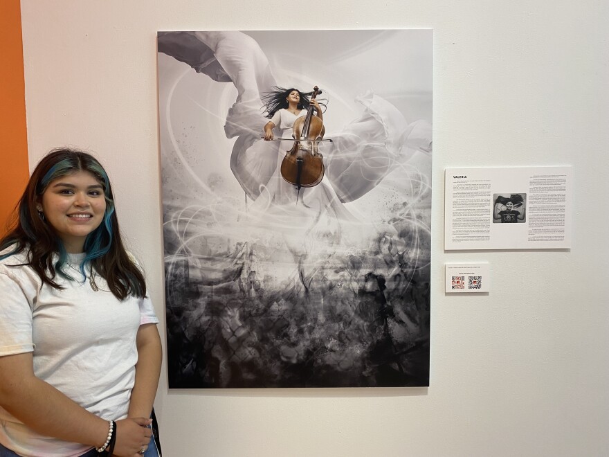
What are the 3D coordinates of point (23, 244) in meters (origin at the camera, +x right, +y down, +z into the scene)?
(-0.83, 0.05, 1.08)

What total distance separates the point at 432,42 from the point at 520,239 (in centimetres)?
84

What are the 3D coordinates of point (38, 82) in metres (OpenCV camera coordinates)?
(-1.03, -0.57, 1.42)

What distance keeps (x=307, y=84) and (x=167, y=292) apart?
99cm

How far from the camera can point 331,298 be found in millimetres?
1461

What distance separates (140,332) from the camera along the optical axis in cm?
131

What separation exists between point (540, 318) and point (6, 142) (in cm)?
219

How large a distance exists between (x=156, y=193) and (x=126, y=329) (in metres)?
0.56

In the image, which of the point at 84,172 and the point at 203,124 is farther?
the point at 203,124

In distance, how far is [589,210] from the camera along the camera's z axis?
1.47 metres

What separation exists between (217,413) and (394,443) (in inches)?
28.9

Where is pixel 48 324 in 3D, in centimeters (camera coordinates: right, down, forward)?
(-72, 27, 103)

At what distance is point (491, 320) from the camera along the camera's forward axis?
1.49m

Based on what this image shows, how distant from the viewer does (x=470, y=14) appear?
141cm

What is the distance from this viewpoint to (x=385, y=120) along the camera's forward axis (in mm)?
1422

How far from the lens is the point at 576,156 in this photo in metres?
1.46

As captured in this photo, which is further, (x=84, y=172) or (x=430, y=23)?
(x=430, y=23)

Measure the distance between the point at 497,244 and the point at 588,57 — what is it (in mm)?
803

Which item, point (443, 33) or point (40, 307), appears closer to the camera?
point (40, 307)

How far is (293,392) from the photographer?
1498mm

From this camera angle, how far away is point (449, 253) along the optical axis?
4.84ft
